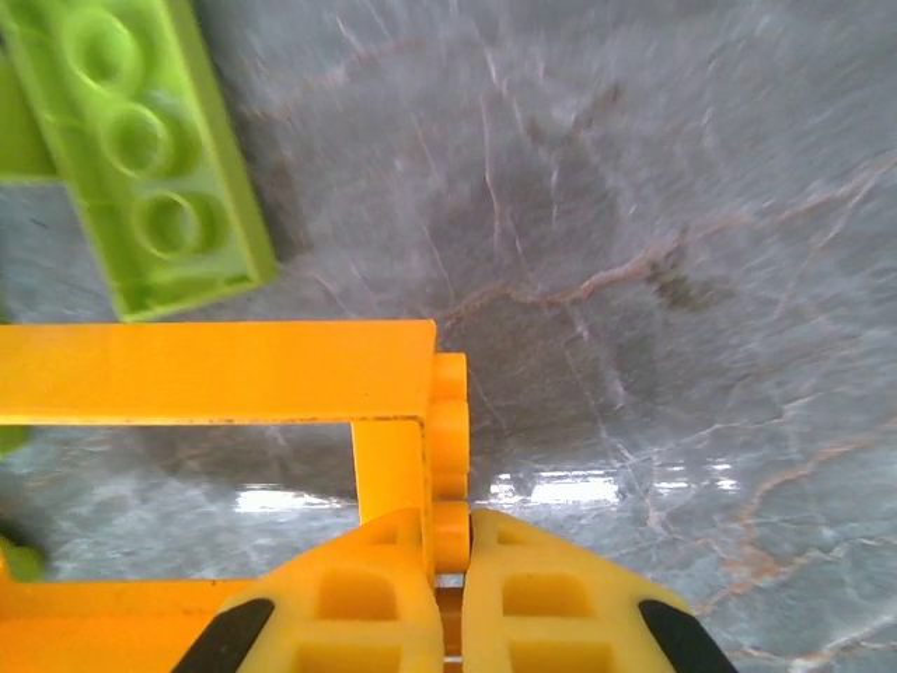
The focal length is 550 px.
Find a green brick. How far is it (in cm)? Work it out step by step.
Position in the image: (140, 154)
Edge pixels: (57, 168), (225, 110)
Span in the image = √((225 − 57)² + (168 − 110)²) = 178 px
Real span ≈ 3.4 cm
Distance = focal length × real span ÷ span in the image = 550 × 3.4 ÷ 178 = 10.5 cm
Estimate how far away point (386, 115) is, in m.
0.106
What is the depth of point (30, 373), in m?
0.075
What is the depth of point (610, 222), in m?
0.105
